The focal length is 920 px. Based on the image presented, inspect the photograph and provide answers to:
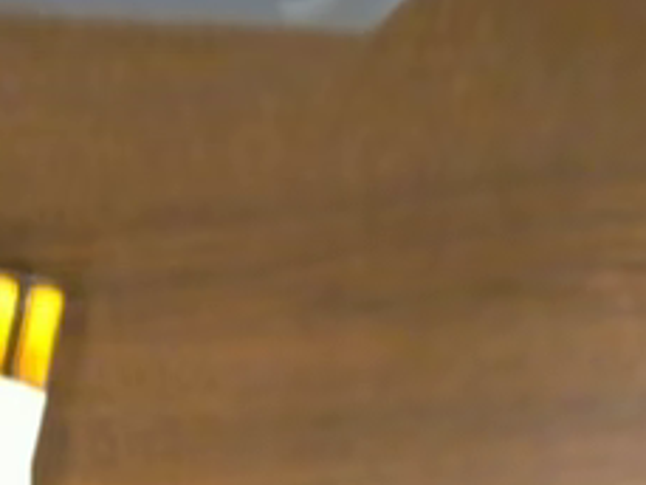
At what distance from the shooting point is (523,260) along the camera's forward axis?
0.36 meters

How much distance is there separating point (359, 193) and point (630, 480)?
14.9cm

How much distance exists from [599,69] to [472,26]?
0.05 metres

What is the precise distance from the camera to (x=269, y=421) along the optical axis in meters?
0.33

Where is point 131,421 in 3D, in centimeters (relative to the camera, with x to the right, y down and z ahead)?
(-6.8, 6.3, 31.5)

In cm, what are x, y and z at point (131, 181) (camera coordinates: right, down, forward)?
(-7.0, -2.2, 32.9)

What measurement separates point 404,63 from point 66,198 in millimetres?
137

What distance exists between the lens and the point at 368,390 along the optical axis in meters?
0.34

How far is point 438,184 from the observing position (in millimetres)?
354

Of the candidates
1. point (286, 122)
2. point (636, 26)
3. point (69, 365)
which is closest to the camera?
point (69, 365)

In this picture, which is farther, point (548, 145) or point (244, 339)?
point (548, 145)

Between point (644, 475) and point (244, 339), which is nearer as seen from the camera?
point (244, 339)

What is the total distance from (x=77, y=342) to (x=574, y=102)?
0.21 m

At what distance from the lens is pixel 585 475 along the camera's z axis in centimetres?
34.8

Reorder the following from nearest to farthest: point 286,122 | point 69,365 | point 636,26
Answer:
point 69,365, point 286,122, point 636,26

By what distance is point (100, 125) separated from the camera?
0.33 m

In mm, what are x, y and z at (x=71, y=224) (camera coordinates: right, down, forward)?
(-90, -6, 322)

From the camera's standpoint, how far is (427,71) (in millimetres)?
360

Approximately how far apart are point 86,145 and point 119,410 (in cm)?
9.6

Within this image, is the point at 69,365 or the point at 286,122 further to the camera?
the point at 286,122

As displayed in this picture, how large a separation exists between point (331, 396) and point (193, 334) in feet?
0.18

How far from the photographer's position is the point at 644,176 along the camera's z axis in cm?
37.2

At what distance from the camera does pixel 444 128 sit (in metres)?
0.36
